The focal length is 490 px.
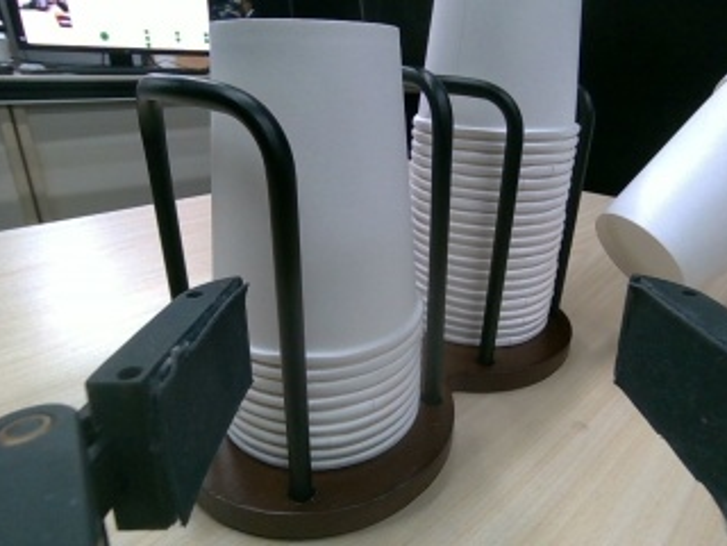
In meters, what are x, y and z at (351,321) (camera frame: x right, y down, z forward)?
(-0.004, 0.015, 0.148)

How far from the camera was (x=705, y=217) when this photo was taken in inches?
8.00

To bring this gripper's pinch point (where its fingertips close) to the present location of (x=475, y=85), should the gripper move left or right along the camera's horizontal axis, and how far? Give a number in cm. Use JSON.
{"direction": "right", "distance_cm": 2.6}

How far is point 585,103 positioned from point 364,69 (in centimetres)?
13.8

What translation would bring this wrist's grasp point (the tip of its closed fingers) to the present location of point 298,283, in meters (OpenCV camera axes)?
(-0.031, -0.005, 0.009)

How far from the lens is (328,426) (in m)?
0.157

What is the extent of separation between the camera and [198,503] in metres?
0.162

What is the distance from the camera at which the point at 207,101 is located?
112mm

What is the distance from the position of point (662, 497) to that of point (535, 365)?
7.1 centimetres

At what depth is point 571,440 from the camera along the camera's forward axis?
19.0 centimetres

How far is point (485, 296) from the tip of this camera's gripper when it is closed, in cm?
11.4

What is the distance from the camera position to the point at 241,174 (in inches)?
5.41

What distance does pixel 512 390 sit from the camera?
0.220 m

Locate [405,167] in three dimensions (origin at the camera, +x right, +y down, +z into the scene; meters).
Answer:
(0.013, -0.033, 0.156)

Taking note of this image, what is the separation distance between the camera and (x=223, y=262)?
152 mm

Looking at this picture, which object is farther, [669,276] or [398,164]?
[669,276]

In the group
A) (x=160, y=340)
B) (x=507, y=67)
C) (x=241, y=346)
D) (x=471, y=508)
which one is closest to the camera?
(x=160, y=340)

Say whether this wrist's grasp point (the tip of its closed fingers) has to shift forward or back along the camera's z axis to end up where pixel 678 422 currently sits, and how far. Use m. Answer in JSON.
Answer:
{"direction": "back", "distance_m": 0.040}

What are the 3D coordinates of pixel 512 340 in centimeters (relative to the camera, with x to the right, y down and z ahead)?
(7.0, 3.2, 23.0)

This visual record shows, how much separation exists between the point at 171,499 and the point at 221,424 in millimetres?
17

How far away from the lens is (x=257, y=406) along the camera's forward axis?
15.9 centimetres

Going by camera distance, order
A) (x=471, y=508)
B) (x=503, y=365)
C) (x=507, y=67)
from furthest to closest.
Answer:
1. (x=503, y=365)
2. (x=507, y=67)
3. (x=471, y=508)

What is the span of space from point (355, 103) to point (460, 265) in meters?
0.106

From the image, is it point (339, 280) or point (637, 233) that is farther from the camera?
point (637, 233)

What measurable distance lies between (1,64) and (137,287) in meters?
1.549

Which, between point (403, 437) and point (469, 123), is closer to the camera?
point (403, 437)

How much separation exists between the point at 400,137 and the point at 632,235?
0.140 m
